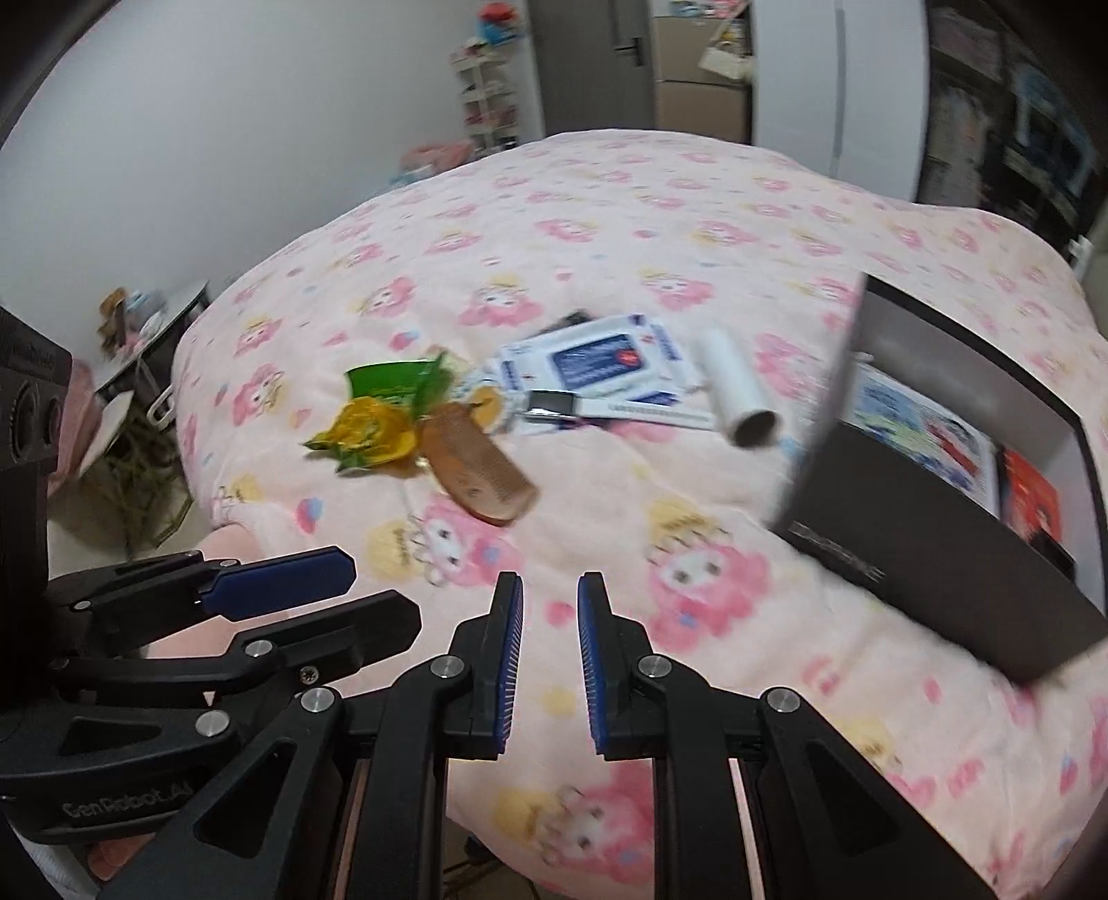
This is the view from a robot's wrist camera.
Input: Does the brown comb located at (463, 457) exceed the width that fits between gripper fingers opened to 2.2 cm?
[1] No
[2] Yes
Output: [2]
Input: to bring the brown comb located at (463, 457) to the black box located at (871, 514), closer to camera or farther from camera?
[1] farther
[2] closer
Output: [2]
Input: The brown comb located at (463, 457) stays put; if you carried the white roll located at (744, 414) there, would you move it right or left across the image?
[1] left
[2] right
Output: [1]
